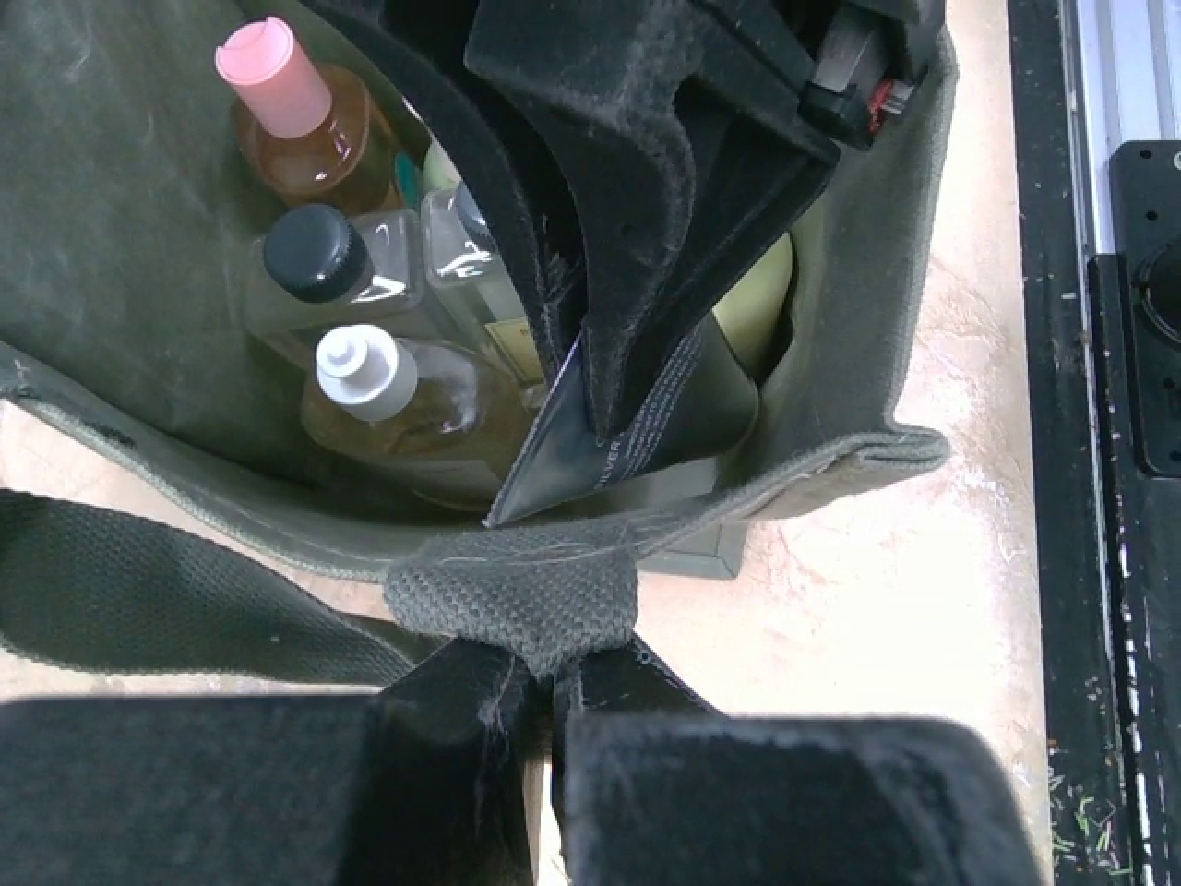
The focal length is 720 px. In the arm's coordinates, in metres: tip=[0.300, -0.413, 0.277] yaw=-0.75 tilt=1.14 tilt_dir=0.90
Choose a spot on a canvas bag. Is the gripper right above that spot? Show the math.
Canvas bag: pixel (133, 207)
Spot straight below the gripper: (651, 632)
Offset right in the image ≈ -0.168 m
Offset up in the image ≈ 0.138 m
Image right, in the arm's axes = (cos(yaw), sin(yaw)) = (cos(-0.75), sin(-0.75)) = (0.732, -0.682)
Image up, in the arm's axes = (-sin(yaw), cos(yaw)) = (0.682, 0.732)
Move = offset right × image right + offset up × image up = -0.168 × (0.732, -0.682) + 0.138 × (0.682, 0.732) = (-0.029, 0.216) m
New position = tip + move = (0.300, -0.413) + (-0.029, 0.216) = (0.271, -0.197) m
Length of the move = √((-0.029)² + 0.216²) = 0.218 m
Lined up (within 0.02 m)? 0.218 ≥ 0.02, so no
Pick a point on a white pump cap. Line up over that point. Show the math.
White pump cap: pixel (366, 373)
Spot straight below the gripper: (651, 632)
Offset right in the image ≈ -0.082 m
Offset up in the image ≈ 0.076 m
Image right, in the arm's axes = (cos(yaw), sin(yaw)) = (cos(-0.75), sin(-0.75)) = (0.732, -0.682)
Image up, in the arm's axes = (-sin(yaw), cos(yaw)) = (0.682, 0.732)
Move = offset right × image right + offset up × image up = -0.082 × (0.732, -0.682) + 0.076 × (0.682, 0.732) = (-0.008, 0.112) m
New position = tip + move = (0.300, -0.413) + (-0.008, 0.112) = (0.292, -0.301) m
Length of the move = √((-0.008)² + 0.112²) = 0.112 m
Lined up already (within 0.02 m)? 0.112 ≥ 0.02, so no
